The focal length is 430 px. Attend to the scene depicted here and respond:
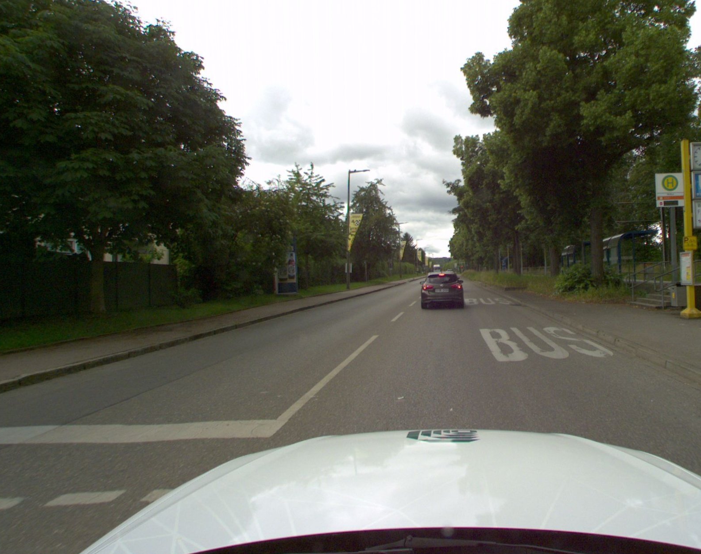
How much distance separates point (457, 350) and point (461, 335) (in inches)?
71.0

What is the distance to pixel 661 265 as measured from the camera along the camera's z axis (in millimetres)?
14456

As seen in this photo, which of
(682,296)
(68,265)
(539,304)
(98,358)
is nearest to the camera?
(98,358)

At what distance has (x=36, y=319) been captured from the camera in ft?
47.9

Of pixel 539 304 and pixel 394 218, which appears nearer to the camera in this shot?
pixel 539 304

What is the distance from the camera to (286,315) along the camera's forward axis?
18.3 m

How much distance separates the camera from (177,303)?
20.0m

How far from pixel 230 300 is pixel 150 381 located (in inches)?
604

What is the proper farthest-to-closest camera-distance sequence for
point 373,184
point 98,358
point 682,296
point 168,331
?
point 373,184 > point 168,331 > point 682,296 > point 98,358

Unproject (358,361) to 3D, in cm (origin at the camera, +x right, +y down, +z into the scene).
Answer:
(19, 143, 755)

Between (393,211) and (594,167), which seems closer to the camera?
(594,167)

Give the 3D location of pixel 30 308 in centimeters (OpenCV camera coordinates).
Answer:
(-964, 95, 1567)

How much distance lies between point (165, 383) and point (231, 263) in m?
16.3

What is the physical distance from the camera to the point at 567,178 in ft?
58.8

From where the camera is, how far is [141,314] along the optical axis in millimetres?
16778

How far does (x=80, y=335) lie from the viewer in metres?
12.6

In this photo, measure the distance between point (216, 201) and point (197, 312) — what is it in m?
4.58

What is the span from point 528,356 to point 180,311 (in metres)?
15.5

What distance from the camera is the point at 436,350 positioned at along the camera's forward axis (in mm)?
8096

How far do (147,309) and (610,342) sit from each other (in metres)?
17.7

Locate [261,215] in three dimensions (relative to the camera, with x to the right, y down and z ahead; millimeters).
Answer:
(-4232, -3128, 23069)

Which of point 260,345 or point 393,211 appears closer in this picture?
point 260,345

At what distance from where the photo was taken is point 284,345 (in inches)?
401
